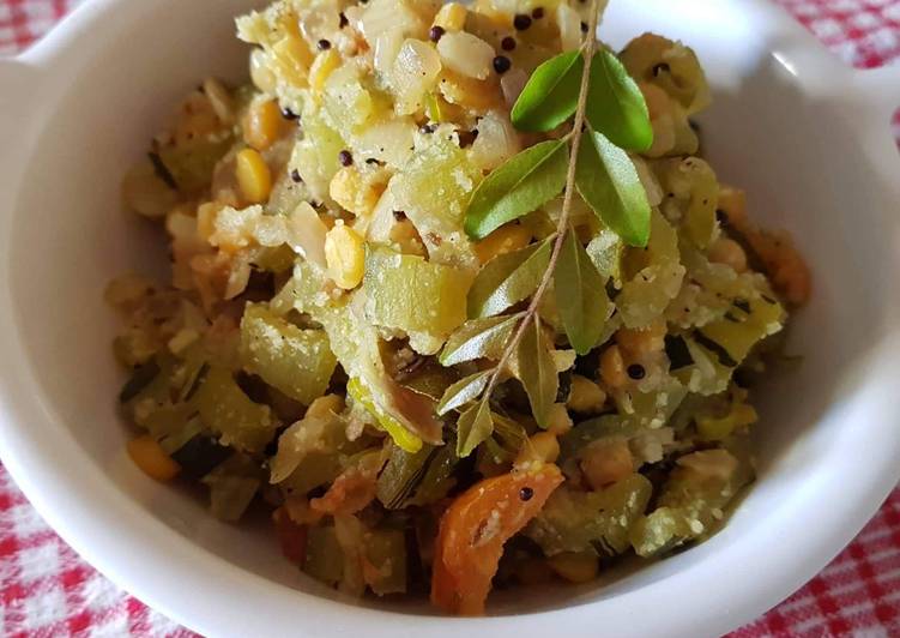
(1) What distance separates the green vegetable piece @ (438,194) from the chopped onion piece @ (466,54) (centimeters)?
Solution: 2.2
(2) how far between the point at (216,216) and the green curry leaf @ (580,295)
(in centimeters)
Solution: 7.4
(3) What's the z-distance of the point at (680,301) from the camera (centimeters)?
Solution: 23.3
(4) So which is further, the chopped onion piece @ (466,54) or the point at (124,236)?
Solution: point at (124,236)
